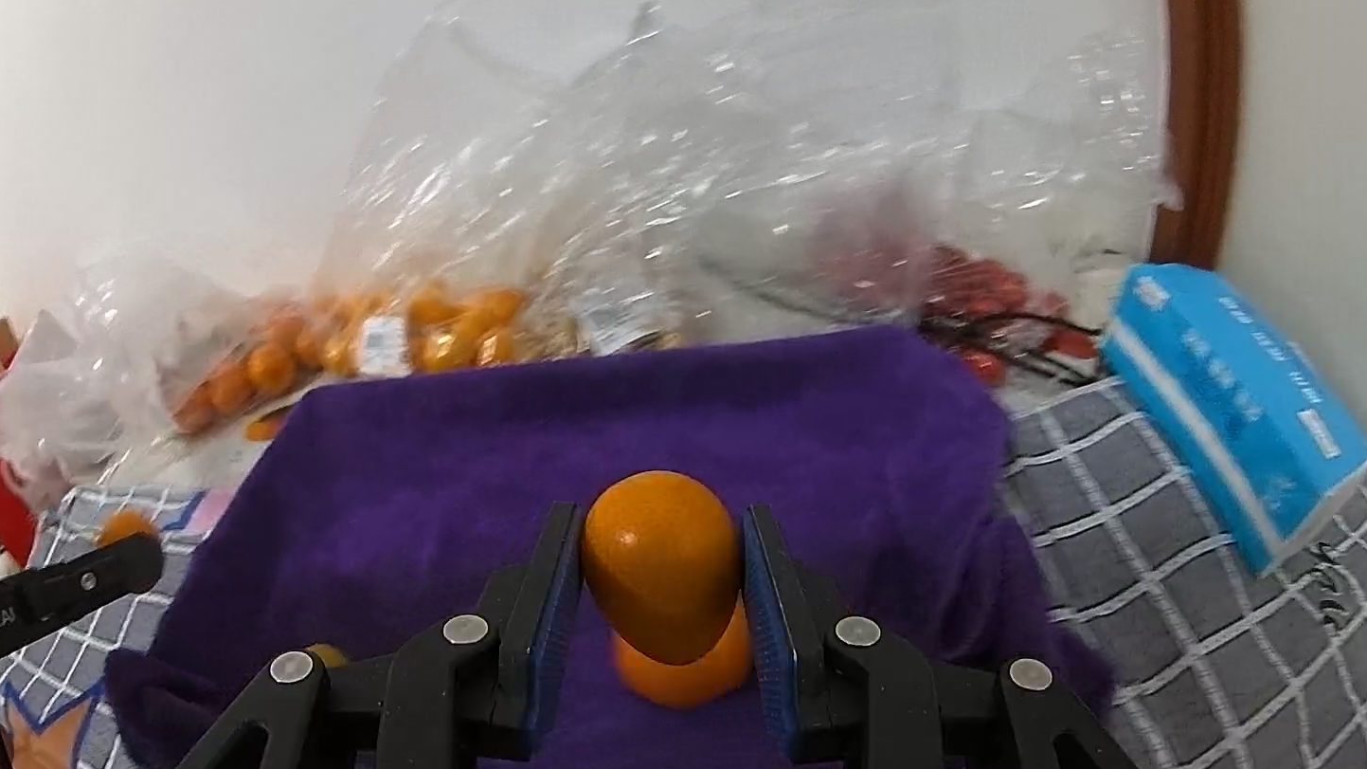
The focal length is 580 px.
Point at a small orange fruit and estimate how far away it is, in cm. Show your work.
Position in the image: (658, 537)
Opposite edges: (598, 606), (732, 524)
Size in pixels = sqrt((732 - 598)**2 + (606 - 524)**2) = 157 px
Physical size ~ 2.9 cm
Depth = focal length * physical size / size in pixels = 580 * 2.9 / 157 = 10.7 cm
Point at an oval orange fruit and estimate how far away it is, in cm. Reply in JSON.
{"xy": [685, 686], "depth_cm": 15.2}
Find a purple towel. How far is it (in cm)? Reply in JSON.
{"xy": [368, 528], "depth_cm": 24.6}
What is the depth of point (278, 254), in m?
0.424
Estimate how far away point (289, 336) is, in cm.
38.5
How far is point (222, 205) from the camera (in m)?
0.398
